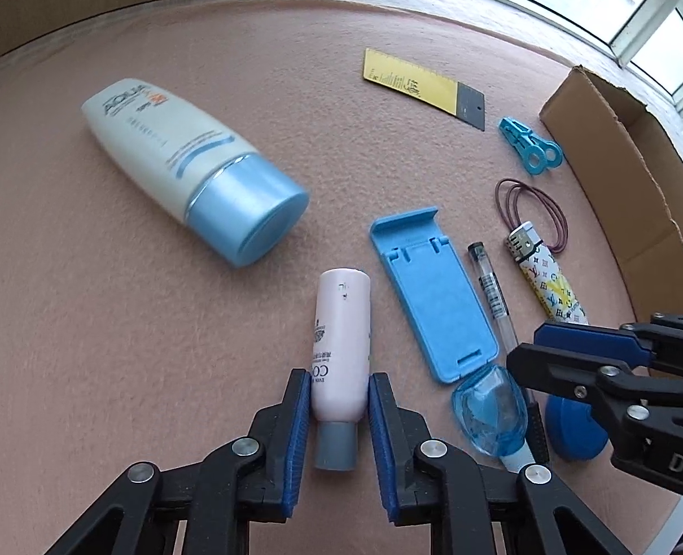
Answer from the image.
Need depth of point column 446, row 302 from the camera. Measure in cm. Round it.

15 cm

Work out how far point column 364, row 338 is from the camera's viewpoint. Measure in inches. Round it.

5 in

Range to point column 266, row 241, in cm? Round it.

13 cm

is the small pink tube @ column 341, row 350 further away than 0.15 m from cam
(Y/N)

N

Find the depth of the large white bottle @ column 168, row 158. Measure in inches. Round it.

5 in

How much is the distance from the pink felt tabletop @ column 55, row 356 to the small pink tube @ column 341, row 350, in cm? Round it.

12 cm

